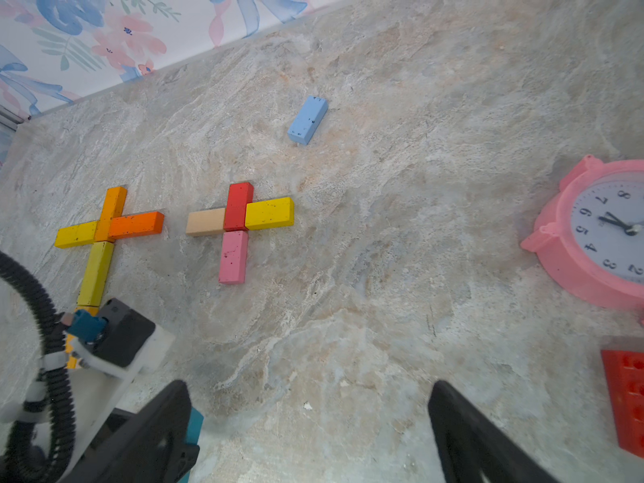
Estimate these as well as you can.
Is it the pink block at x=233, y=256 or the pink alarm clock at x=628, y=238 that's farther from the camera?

The pink block.

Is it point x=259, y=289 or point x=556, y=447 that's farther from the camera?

Point x=259, y=289.

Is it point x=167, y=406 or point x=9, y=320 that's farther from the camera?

Point x=9, y=320.

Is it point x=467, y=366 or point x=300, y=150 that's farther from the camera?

Point x=300, y=150.

